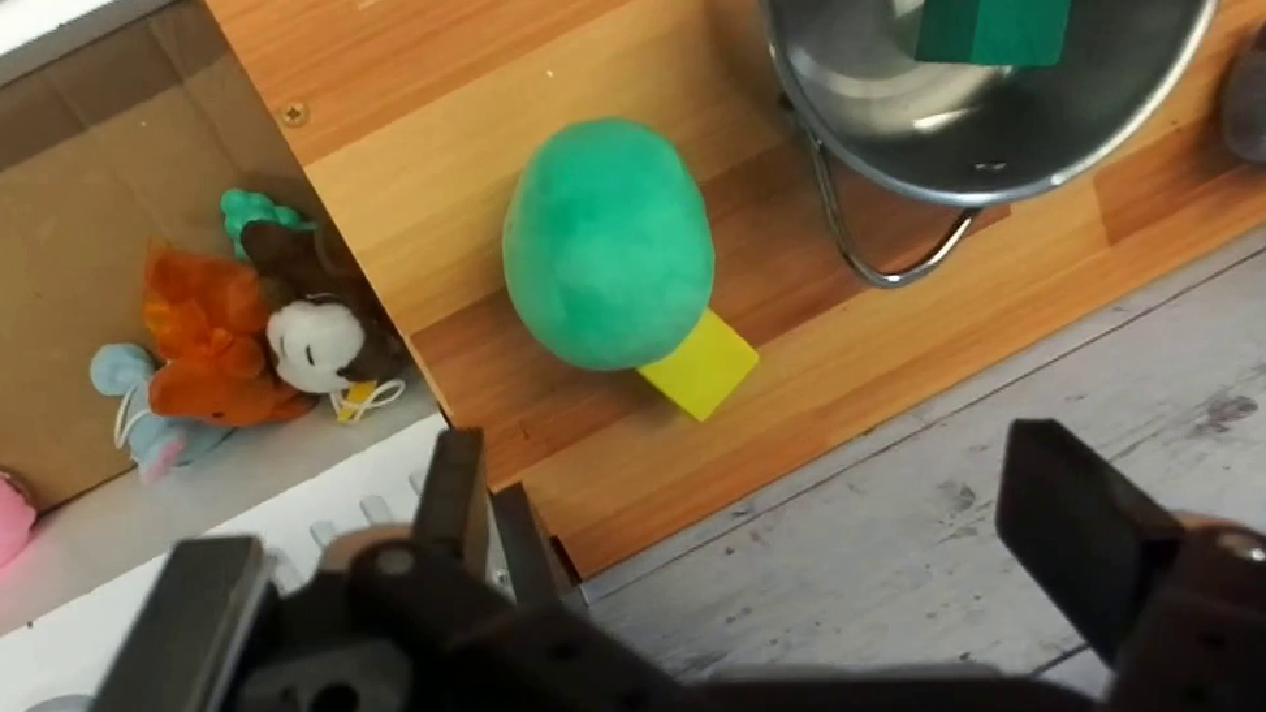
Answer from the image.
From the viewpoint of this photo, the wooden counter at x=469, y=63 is 275mm away.
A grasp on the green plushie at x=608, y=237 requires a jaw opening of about 57mm.
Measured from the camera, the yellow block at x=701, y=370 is 290mm away.
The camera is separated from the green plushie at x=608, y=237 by 238mm.
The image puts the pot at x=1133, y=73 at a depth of 254mm.
